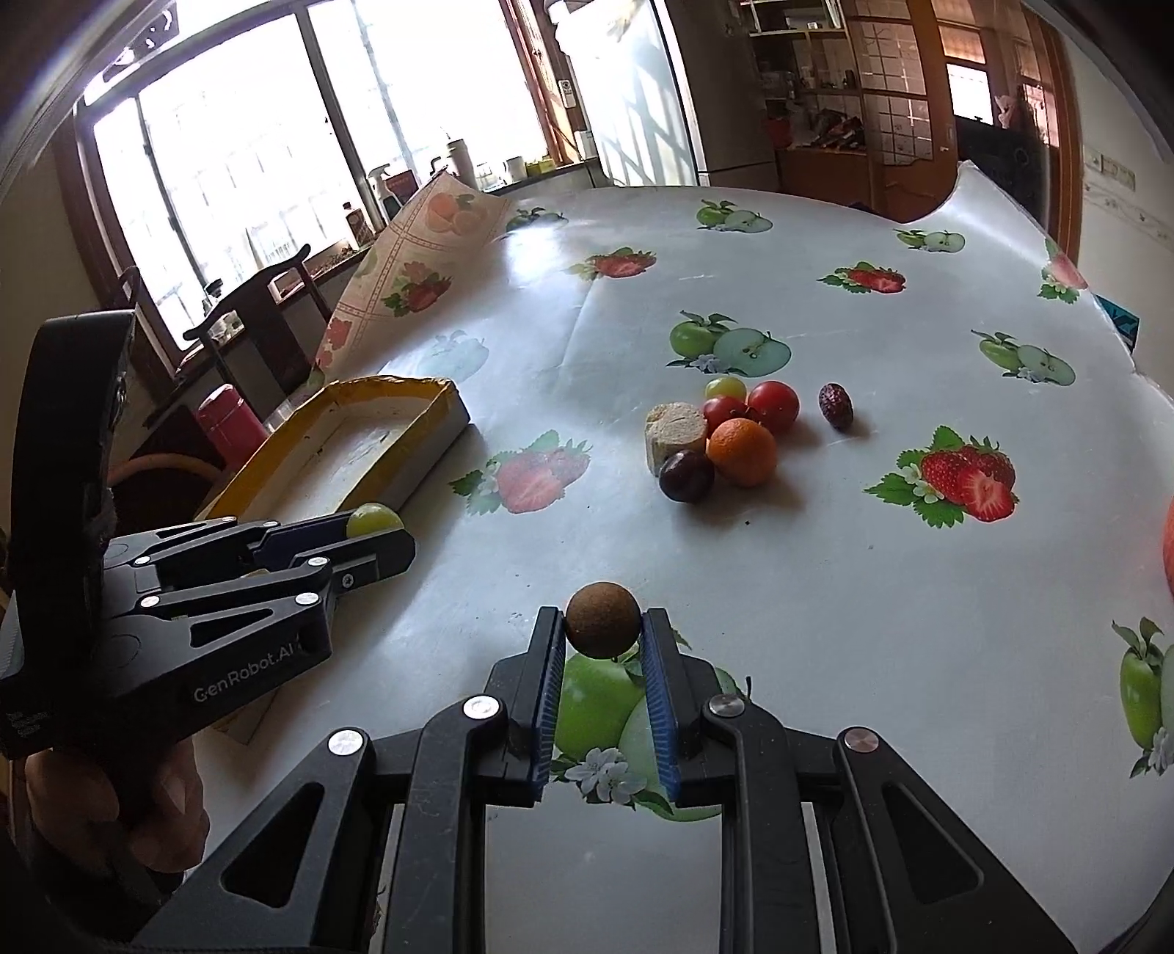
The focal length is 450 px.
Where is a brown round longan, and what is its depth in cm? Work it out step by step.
Location: (602, 618)
Opposite edges: (565, 620), (642, 620)
Apparent size = 642 - 565 = 77 px
Real size ~ 2.0 cm
Distance = focal length * real size / apparent size = 450 * 2.0 / 77 = 11.7 cm
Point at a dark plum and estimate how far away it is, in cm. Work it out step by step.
Location: (686, 475)
Opposite edges: (657, 477), (715, 477)
Apparent size = 715 - 657 = 58 px
Real size ~ 2.8 cm
Distance = focal length * real size / apparent size = 450 * 2.8 / 58 = 21.7 cm
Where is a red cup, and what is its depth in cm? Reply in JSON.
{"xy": [227, 418], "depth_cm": 39.7}
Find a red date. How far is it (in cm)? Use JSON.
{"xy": [835, 406], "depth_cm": 22.6}
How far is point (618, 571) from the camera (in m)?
0.210
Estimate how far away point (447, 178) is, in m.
0.482
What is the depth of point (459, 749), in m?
0.065
